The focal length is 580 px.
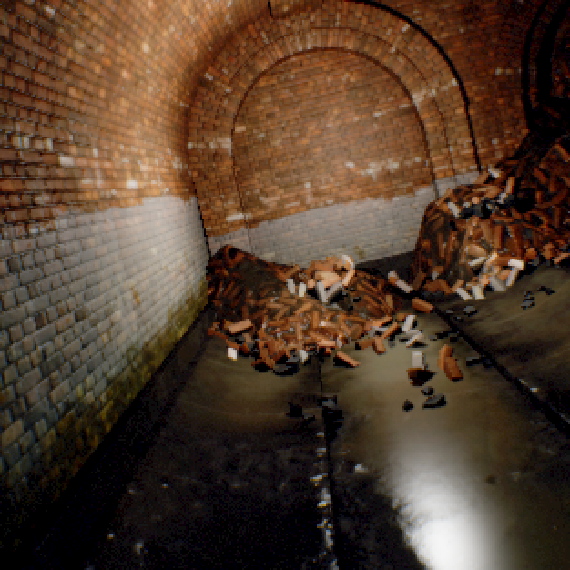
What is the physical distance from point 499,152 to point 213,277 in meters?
4.98

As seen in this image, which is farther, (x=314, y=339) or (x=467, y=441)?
(x=314, y=339)

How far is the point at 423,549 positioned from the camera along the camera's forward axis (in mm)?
3431

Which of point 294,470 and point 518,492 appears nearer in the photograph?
point 518,492

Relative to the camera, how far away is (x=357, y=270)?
9.04 meters

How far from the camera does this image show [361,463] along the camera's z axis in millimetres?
4518

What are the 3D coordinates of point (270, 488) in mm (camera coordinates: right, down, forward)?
(-103, 1358, 4146)

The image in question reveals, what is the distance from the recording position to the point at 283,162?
968 centimetres

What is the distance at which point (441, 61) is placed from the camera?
8867 millimetres

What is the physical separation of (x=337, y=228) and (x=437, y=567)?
23.1 ft

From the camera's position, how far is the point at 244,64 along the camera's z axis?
908cm

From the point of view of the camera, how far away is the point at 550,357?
5.23 metres

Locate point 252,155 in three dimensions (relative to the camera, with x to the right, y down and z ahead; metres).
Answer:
(-0.56, -2.22, 9.67)

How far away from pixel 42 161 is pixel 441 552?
11.2 feet

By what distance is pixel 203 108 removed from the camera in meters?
9.08

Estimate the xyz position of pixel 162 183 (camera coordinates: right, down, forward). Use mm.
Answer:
(-1548, -1319, 7253)

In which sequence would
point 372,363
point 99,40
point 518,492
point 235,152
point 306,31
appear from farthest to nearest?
point 235,152, point 306,31, point 372,363, point 99,40, point 518,492

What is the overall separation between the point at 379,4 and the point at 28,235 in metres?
7.43

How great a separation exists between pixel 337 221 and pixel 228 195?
190cm

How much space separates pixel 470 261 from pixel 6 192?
6401 mm

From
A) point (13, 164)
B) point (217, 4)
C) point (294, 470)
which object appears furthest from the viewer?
point (217, 4)

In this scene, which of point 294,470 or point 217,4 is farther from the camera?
point 217,4

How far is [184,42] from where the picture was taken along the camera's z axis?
282 inches
